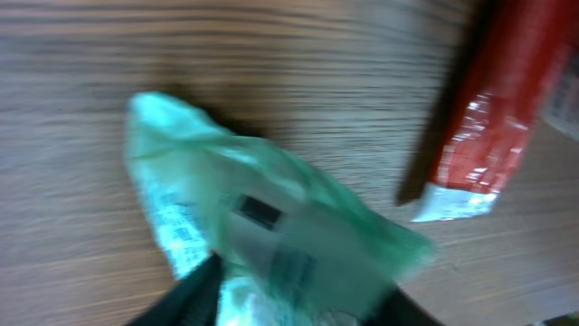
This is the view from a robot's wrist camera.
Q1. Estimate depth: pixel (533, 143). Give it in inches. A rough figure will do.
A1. Its depth is about 5 inches.

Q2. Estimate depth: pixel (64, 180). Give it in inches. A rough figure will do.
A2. Its depth is about 4 inches.

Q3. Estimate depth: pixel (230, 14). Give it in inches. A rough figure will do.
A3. Its depth is about 3 inches.

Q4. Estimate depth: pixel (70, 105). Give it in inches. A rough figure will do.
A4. Its depth is about 3 inches.

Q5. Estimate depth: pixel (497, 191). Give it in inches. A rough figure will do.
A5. Its depth is about 5 inches.

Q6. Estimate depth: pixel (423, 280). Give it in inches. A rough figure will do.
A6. Its depth is about 8 inches.

